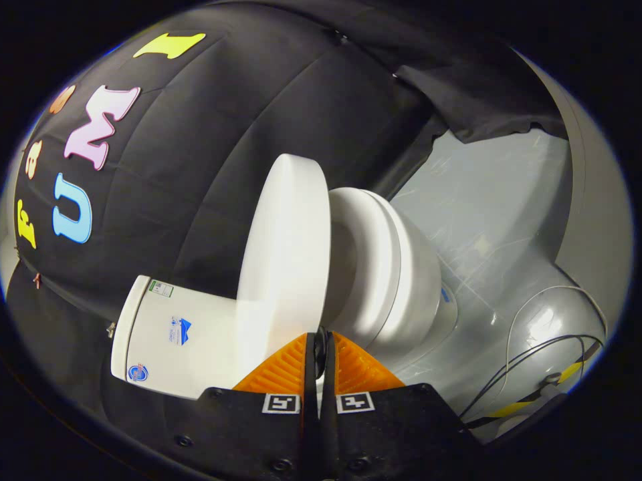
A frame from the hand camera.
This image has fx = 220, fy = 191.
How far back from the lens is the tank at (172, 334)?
34.5cm
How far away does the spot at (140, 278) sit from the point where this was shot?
41.1cm
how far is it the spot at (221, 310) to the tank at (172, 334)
15.0cm
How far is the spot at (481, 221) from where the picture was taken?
50.2cm
